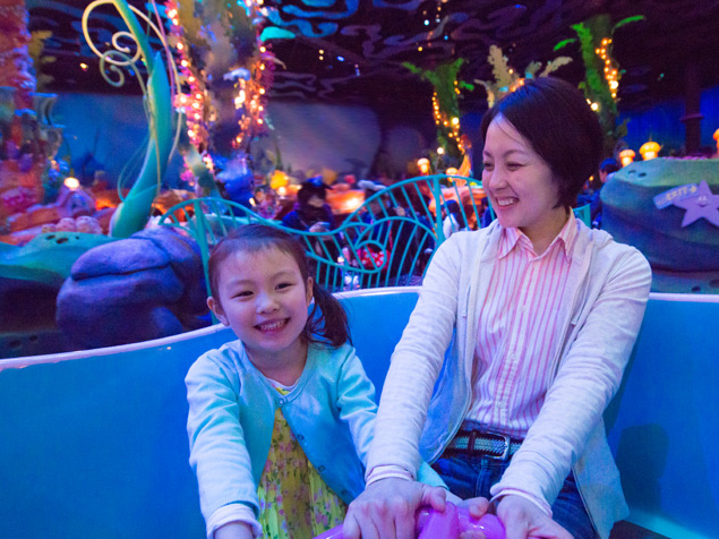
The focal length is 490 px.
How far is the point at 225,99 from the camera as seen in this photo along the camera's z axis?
505 centimetres

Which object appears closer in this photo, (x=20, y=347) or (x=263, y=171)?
(x=20, y=347)

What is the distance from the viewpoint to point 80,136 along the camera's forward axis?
7.44 meters

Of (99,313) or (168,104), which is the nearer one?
(99,313)

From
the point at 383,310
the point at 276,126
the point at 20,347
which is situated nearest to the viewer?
the point at 383,310

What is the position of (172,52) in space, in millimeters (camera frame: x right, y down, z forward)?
(-1844, -2182, 5227)

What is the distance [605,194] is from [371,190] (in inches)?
242

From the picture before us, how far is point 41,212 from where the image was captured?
16.0ft

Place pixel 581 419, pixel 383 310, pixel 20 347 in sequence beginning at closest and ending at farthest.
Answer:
1. pixel 581 419
2. pixel 383 310
3. pixel 20 347

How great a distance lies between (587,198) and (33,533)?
3.21 meters

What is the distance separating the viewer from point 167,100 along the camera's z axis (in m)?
3.68

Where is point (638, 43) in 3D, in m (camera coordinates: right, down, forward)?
(4.22, -3.43, 6.97)

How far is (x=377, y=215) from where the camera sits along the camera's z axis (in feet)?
19.5

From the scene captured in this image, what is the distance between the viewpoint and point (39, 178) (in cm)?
476

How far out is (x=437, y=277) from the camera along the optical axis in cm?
83

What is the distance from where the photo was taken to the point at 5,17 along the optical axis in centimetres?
436

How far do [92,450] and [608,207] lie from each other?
2.08 meters

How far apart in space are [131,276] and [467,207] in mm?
3171

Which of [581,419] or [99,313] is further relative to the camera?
[99,313]

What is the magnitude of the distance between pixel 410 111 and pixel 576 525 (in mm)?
9463

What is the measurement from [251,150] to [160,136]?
9.10 feet

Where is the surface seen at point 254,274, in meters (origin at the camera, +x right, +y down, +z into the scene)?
(-0.15, 0.01, 0.76)

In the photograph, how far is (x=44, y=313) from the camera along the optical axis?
3507 mm
